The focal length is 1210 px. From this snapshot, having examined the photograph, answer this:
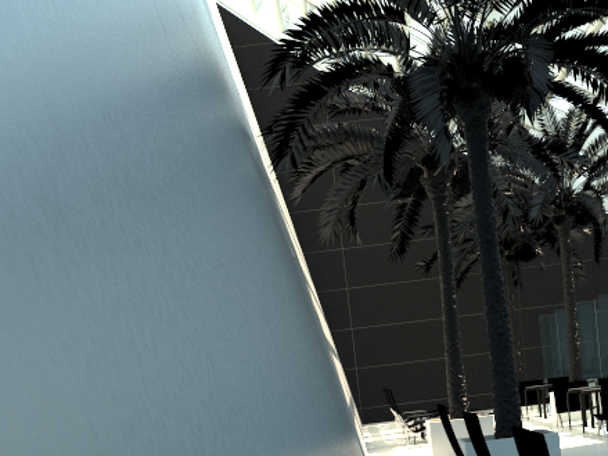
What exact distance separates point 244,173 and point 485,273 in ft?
21.8

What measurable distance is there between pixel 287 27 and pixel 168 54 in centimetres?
3508

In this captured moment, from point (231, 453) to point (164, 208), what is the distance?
495mm

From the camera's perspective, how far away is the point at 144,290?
1.48 m

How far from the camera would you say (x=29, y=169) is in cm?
108

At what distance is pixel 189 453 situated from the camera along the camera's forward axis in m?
1.34

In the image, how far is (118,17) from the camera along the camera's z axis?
2.54 metres

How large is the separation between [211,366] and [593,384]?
28.6 metres

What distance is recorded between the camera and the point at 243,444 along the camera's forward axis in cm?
191

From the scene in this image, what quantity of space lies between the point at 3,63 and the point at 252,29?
38.3 meters

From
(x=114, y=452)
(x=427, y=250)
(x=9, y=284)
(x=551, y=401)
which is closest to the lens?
(x=9, y=284)

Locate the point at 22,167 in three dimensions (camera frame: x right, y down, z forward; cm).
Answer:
(-23, -5, 105)

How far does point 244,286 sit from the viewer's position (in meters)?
3.43

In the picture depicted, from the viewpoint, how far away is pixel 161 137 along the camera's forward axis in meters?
2.50

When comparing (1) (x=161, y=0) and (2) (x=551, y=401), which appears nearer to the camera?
(1) (x=161, y=0)

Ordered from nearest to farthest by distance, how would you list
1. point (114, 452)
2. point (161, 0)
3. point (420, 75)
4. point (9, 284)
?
1. point (9, 284)
2. point (114, 452)
3. point (161, 0)
4. point (420, 75)

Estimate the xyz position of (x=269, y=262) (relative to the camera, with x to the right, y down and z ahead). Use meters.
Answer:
(-0.17, 0.17, 6.06)

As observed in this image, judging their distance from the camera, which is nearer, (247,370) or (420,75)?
(247,370)

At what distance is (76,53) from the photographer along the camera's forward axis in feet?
5.55

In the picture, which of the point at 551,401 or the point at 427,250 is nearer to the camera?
the point at 551,401

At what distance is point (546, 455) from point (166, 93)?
2368 mm

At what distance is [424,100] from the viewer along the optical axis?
40.0 feet

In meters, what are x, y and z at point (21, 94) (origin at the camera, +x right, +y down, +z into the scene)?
(-0.26, -0.11, 1.18)
